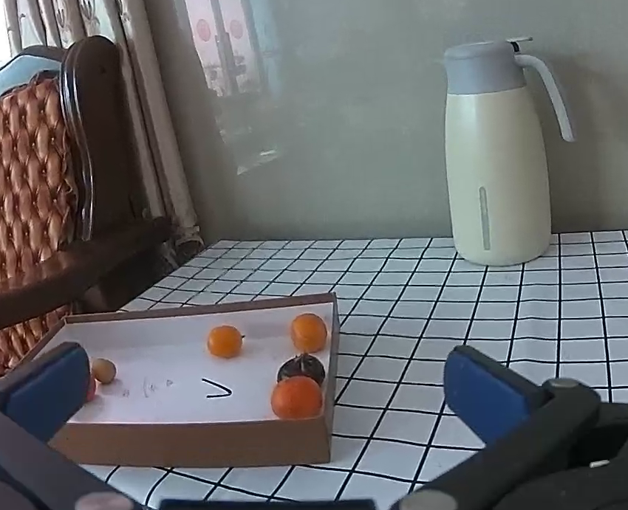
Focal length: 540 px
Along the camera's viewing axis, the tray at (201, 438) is 40.2 cm out.
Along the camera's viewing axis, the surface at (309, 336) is 54.5 cm out.
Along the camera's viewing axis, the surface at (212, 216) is 100.3 cm out.
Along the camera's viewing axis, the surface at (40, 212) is 86.5 cm out.
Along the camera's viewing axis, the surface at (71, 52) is 81.5 cm out.
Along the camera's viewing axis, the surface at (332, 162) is 86.8 cm out.
